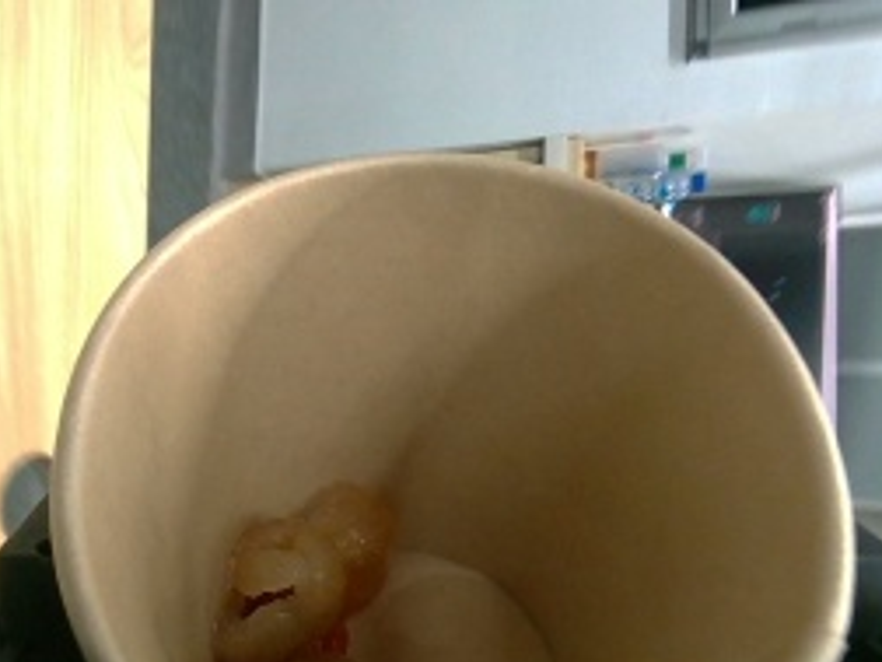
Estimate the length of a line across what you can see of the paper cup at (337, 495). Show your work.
Real size: about 7.1 cm
Endpoints: (54, 495), (845, 495)
Size in pixels = 845 - 54 = 791 px
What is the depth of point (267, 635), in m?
0.112
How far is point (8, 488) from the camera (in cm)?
37.6
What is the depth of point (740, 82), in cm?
123.2
